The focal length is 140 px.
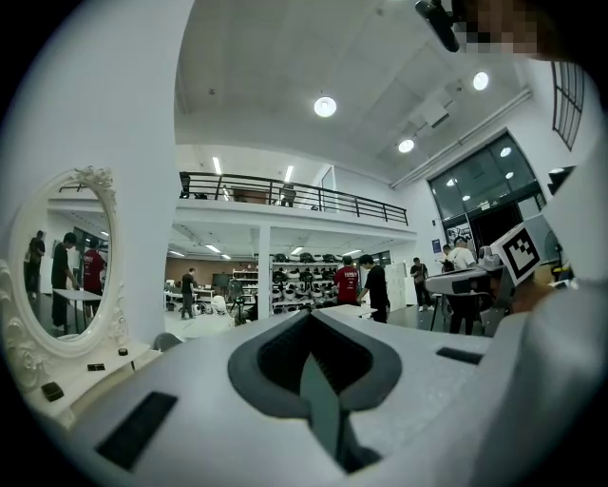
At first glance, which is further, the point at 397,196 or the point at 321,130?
the point at 397,196

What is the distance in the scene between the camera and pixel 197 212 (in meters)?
2.585

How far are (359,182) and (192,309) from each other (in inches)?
299.11

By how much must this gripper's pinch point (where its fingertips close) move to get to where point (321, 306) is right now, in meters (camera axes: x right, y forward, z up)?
(0.336, 2.991, -1.471)

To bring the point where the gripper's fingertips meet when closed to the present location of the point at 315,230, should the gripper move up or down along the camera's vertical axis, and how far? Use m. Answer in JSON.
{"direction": "up", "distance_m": 0.289}

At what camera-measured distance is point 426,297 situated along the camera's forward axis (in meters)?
3.357

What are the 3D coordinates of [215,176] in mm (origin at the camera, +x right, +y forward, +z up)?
(-2267, 3035, 1587)

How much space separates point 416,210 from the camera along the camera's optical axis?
15.368 feet

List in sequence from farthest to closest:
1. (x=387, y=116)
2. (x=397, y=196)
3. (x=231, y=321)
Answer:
1. (x=397, y=196)
2. (x=231, y=321)
3. (x=387, y=116)

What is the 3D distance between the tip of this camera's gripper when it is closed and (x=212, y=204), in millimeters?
3354

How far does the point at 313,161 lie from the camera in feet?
14.959

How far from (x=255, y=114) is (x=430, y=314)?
275.91 inches

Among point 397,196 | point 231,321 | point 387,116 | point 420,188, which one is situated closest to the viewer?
point 387,116

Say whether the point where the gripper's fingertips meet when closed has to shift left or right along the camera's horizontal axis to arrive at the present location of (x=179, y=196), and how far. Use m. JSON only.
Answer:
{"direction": "left", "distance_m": 1.198}

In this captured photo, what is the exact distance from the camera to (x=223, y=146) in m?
3.667

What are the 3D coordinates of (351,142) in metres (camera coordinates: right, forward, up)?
(1.446, 3.940, 3.133)

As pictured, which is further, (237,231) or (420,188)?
(420,188)

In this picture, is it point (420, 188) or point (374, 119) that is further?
point (420, 188)

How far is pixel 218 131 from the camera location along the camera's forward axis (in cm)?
310.9

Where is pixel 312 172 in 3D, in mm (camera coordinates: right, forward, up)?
(206, 5078, 2542)

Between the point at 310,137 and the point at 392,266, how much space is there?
213.36 inches

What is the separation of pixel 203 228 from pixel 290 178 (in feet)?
11.561

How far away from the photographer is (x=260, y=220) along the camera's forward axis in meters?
2.992

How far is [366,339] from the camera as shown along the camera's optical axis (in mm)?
63

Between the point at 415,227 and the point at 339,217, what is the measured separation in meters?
3.436

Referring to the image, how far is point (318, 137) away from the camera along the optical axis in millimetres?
3753

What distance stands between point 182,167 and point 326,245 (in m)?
6.144
